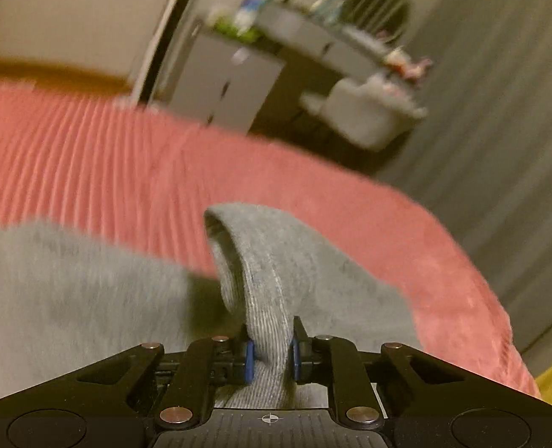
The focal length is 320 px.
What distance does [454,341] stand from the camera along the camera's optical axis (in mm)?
407

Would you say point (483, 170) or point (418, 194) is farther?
point (418, 194)

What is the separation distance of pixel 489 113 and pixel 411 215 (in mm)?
996

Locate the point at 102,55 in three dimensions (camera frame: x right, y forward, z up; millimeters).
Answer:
(-880, 1299, 891)

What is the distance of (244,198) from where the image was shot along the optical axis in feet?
1.265

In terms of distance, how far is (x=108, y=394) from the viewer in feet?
0.196

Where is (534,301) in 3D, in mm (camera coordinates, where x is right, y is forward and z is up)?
(993, 895, -272)

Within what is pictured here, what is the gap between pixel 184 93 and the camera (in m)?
1.229

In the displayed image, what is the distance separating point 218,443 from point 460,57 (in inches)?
72.22

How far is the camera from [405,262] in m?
0.486

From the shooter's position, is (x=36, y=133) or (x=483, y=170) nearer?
(x=36, y=133)

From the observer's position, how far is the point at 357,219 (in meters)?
0.504

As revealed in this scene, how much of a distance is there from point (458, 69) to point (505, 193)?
2.333ft

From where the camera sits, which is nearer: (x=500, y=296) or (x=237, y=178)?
(x=237, y=178)

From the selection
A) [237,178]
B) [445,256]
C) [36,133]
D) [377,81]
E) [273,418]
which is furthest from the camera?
[377,81]

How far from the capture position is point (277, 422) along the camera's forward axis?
0.189ft

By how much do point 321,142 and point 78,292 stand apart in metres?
1.751

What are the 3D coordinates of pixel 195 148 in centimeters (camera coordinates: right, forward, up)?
(-10.7, 41.2, 10.2)

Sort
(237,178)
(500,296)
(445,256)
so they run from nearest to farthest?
(237,178) < (445,256) < (500,296)

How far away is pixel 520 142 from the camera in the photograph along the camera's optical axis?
3.371 ft

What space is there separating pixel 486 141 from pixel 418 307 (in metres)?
1.169

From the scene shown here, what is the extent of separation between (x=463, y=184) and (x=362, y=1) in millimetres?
1100

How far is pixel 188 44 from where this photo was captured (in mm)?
1127
